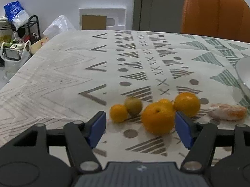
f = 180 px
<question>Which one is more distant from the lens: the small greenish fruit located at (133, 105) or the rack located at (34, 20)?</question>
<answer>the rack</answer>
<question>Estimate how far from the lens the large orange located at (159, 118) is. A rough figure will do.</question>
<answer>about 20 centimetres</answer>
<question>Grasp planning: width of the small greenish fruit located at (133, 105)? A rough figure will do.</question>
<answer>about 2 centimetres</answer>
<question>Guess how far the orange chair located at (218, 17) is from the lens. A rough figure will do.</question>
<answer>about 79 centimetres</answer>
